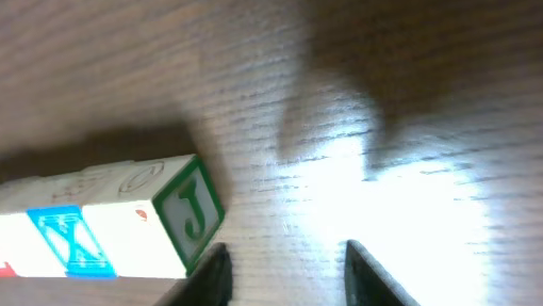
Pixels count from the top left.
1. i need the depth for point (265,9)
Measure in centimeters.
Roughly 9.4 cm.
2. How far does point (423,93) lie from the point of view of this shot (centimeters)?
It's about 9.1 cm away.
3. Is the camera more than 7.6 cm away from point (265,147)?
Yes.
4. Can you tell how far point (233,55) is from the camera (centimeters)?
Looks like 10.3 cm.
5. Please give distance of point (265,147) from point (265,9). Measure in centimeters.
About 4.3 cm, straight-line.
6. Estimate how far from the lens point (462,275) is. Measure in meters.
Estimated at 0.114 m.
